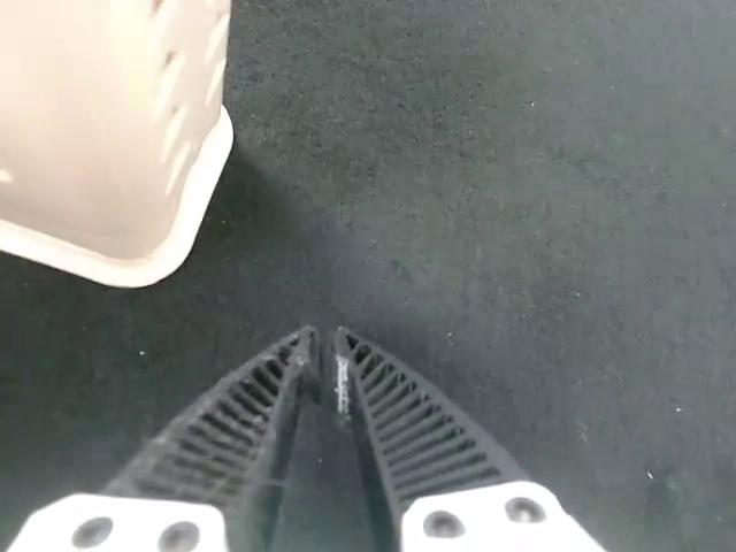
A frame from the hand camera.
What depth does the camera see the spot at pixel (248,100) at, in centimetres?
roughly 18.2 centimetres
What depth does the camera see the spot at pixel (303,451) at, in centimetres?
roughly 14.9 centimetres
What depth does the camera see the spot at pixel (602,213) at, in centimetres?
roughly 21.1 centimetres
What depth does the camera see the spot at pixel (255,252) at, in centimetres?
roughly 16.7 centimetres
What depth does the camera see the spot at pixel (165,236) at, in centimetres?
roughly 15.5 centimetres
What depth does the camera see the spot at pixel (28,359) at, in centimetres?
roughly 14.2 centimetres
